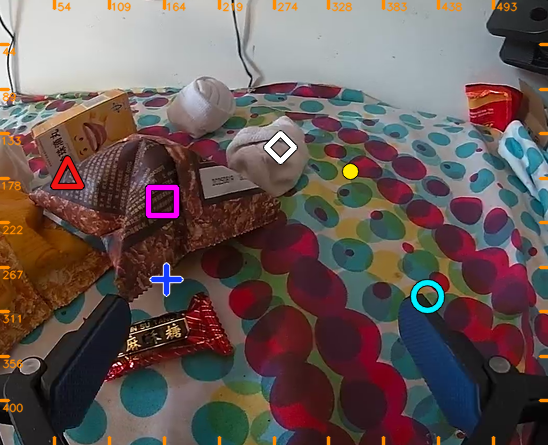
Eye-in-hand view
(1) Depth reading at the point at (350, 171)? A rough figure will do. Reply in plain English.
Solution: The camera is 230 millimeters from the point at (350, 171).
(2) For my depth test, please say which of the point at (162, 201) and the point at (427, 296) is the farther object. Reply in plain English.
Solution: The point at (427, 296), I'd say.
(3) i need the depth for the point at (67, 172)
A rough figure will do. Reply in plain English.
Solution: About 145 millimeters.
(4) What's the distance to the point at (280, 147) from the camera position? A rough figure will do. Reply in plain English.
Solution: I'd estimate 201 millimeters.
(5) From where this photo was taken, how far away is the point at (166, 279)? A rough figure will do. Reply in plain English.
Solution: Roughly 165 millimeters from the viewpoint.
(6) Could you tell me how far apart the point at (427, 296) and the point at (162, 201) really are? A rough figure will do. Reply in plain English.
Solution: About 143 millimeters apart.
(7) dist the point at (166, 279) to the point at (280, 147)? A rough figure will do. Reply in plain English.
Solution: Roughly 108 millimeters.
